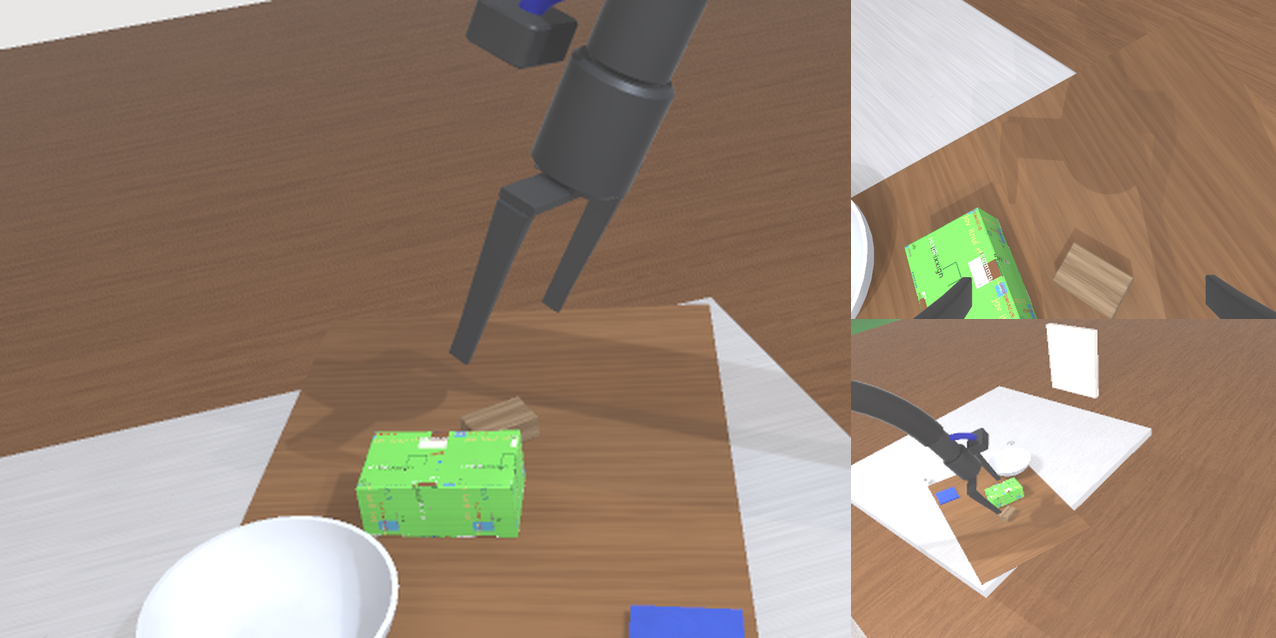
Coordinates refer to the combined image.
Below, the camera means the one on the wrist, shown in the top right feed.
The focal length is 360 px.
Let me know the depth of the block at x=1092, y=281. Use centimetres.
From the lens, the block at x=1092, y=281 is about 21.0 centimetres away.

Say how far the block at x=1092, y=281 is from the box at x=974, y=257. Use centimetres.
The vector from the block at x=1092, y=281 to the box at x=974, y=257 has a length of 7.1 centimetres.

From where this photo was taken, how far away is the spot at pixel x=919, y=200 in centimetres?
The z-distance from the camera to the spot at pixel x=919, y=200 is 27.4 centimetres.

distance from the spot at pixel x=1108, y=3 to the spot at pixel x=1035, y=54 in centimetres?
The distance of the spot at pixel x=1108, y=3 from the spot at pixel x=1035, y=54 is about 93.1 centimetres.

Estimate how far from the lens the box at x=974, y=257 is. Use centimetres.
The distance between the lens and the box at x=974, y=257 is 20.9 centimetres.

